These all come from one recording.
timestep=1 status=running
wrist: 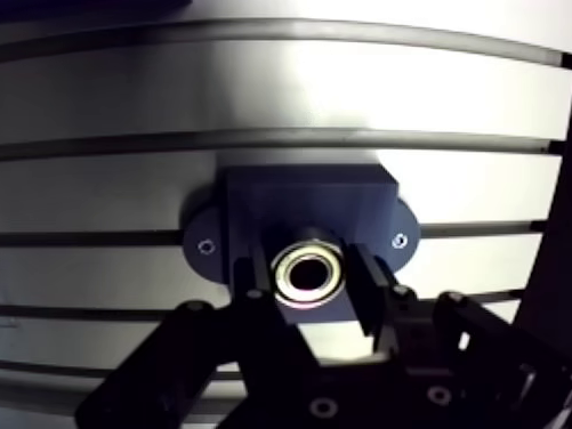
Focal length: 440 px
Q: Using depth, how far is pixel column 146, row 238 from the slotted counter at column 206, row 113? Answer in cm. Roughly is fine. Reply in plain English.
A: My estimate is 7 centimetres.
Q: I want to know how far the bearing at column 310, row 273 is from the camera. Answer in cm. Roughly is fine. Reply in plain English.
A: I'd say 18 centimetres.
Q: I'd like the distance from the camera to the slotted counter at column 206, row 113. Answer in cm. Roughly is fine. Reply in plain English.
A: Its depth is about 19 centimetres.
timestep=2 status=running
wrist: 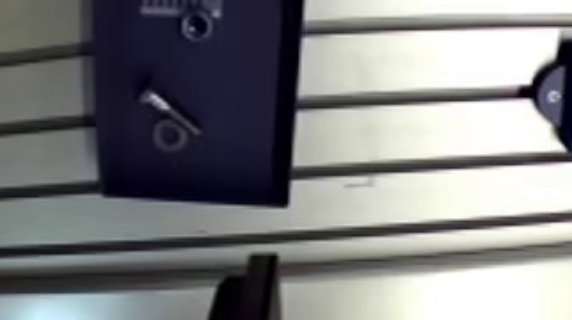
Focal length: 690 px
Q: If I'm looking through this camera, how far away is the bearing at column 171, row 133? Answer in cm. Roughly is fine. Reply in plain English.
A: Estimated at 45 centimetres.
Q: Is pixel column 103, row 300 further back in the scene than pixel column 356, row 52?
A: yes
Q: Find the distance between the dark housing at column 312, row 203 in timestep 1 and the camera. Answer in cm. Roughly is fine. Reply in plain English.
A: The camera is 18 centimetres from the dark housing at column 312, row 203 in timestep 1.
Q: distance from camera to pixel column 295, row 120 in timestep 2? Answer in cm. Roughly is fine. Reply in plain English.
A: Maybe 42 centimetres.
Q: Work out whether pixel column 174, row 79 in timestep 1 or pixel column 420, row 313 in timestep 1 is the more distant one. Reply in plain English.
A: I think pixel column 174, row 79 in timestep 1.
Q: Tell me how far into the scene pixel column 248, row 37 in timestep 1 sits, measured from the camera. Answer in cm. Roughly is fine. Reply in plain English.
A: About 18 centimetres from the camera.
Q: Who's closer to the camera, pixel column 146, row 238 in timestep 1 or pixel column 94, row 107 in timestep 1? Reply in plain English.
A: Should be pixel column 94, row 107 in timestep 1.
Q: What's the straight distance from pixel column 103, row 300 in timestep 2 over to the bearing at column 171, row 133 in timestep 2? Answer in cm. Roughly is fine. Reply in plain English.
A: 15 centimetres or so.
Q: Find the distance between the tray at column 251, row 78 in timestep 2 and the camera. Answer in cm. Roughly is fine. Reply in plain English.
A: Looks like 43 centimetres.
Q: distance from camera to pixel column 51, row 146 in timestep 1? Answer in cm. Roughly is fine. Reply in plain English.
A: I'd say 19 centimetres.
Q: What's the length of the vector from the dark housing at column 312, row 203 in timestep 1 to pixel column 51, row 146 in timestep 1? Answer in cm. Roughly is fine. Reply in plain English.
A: Somewhere around 13 centimetres.
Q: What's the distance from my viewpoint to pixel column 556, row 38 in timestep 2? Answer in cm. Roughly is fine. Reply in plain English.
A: Looks like 42 centimetres.
